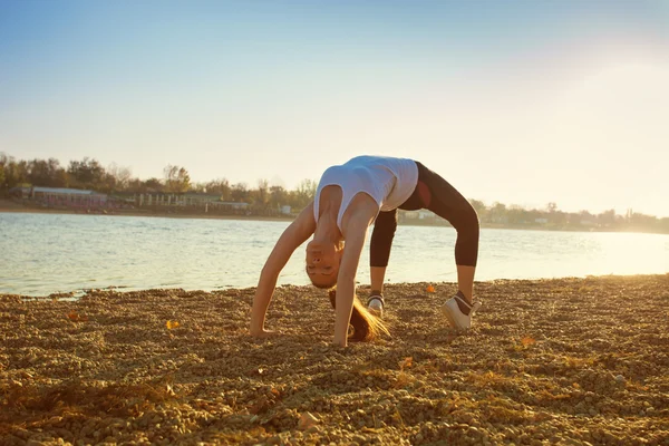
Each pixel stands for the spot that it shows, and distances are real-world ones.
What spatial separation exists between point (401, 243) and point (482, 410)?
80.8 feet

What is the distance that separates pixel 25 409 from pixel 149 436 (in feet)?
2.55

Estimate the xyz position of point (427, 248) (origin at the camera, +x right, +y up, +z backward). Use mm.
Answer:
(3902, -1052, -23344)

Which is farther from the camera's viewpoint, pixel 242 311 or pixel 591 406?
pixel 242 311

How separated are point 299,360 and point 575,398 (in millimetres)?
1535

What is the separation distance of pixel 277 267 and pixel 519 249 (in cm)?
2456

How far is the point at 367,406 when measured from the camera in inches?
96.9

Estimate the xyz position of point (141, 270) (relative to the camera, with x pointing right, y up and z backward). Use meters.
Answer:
(-3.78, -0.93, -10.88)

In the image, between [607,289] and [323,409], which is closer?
[323,409]

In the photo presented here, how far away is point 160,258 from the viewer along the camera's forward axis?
13766 mm

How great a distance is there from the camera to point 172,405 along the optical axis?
7.88 feet

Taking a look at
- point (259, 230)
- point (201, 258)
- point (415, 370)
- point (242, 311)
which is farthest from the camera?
point (259, 230)

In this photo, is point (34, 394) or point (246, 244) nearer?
point (34, 394)

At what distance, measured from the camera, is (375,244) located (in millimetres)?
5508

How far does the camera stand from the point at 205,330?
459cm

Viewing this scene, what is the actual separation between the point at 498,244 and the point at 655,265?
41.1 ft

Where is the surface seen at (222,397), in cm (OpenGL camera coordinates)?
(-52, -81, -259)

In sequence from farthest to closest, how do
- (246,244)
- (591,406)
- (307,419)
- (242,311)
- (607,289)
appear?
(246,244)
(607,289)
(242,311)
(591,406)
(307,419)

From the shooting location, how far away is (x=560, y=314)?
565cm

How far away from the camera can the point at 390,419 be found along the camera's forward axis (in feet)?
7.64

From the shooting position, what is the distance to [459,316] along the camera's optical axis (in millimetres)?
4668

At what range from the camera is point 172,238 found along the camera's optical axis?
24.6m

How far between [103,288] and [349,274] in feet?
18.4
